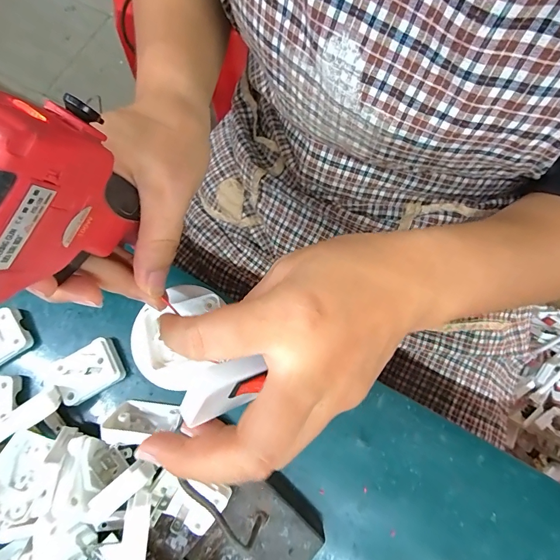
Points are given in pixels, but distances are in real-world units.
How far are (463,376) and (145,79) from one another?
0.399m

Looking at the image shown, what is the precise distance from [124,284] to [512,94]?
21.0cm

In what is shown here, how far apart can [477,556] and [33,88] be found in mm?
1630

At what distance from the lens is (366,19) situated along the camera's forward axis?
6.67 inches

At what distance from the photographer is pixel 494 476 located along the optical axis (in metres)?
0.252

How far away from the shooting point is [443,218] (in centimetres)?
28.5

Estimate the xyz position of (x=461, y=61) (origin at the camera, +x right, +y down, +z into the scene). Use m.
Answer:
(0.080, -0.097, 0.154)

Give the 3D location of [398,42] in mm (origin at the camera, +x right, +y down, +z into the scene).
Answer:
(58, -115, 168)

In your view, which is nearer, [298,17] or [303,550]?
[298,17]

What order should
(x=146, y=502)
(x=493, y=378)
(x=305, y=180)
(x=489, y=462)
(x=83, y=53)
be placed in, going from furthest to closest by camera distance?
(x=83, y=53) → (x=493, y=378) → (x=305, y=180) → (x=489, y=462) → (x=146, y=502)

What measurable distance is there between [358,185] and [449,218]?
3.12 inches

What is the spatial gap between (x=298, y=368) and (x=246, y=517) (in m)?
0.157

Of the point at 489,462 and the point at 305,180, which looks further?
the point at 305,180

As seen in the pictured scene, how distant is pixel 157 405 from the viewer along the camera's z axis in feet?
0.886

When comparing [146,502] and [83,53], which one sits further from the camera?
[83,53]

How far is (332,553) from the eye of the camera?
0.802 ft

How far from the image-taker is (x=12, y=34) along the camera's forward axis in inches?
51.79

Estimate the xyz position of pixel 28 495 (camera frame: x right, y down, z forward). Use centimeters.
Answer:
(-16.4, 14.1, 22.7)

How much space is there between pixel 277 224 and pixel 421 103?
0.199m

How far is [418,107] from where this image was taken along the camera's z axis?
0.589 feet

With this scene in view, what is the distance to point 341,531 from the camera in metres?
0.246

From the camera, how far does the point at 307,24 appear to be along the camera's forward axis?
0.184m

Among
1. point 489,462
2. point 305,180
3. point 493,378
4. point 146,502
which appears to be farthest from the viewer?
point 493,378
